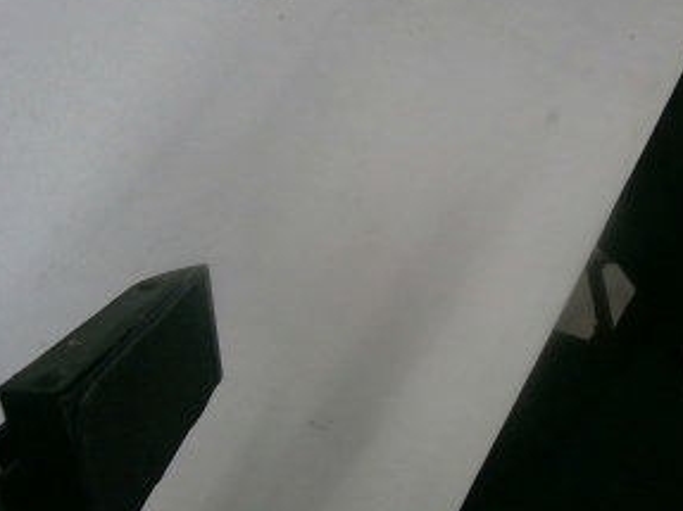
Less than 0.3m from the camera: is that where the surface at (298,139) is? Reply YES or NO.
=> YES.
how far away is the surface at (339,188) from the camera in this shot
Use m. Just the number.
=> 0.192
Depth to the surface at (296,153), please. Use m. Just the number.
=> 0.192
